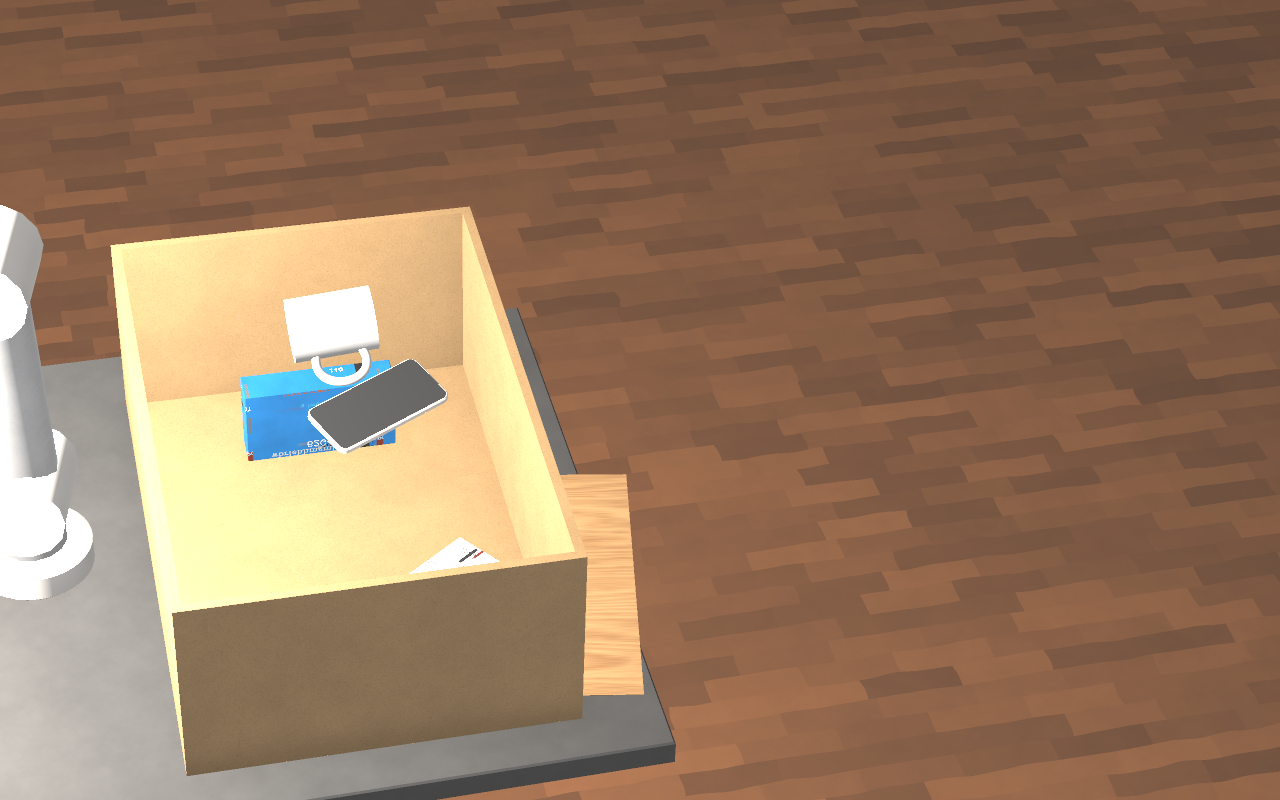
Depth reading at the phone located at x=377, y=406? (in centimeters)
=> ~314 centimetres.
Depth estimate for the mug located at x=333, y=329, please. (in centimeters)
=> ~315 centimetres.
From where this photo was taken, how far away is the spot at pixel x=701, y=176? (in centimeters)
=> ~486 centimetres.
